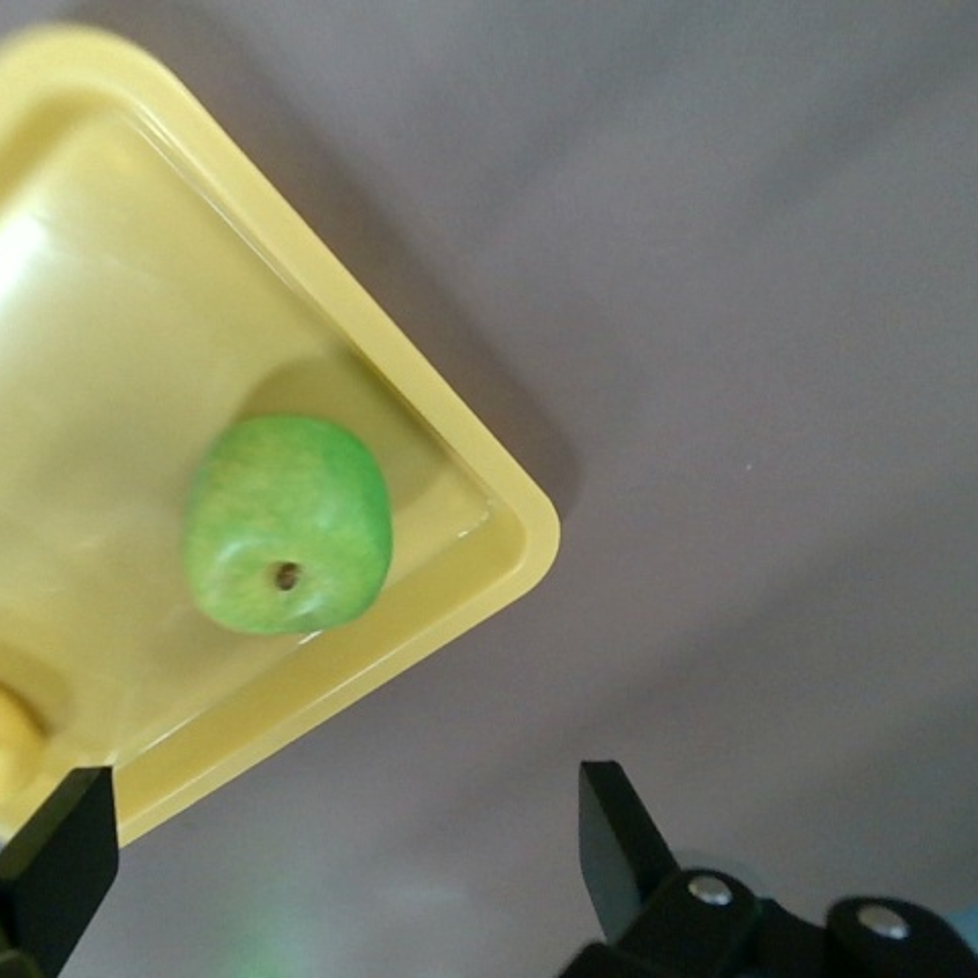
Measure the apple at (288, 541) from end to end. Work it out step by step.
Actual size ≈ 7.9 cm
Opposite edges: (288, 416), (288, 632)
Apparent size = 632 - 416 = 216 px
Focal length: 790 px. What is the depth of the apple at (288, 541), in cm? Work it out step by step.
Distance = focal length * actual size / apparent size = 790 * 7.9 / 216 = 28.9 cm
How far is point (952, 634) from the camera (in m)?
0.431
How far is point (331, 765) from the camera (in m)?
0.447
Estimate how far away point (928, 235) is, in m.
0.298
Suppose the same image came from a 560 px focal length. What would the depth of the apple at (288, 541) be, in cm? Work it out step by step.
Distance = focal length * actual size / apparent size = 560 * 7.9 / 216 = 20.5 cm
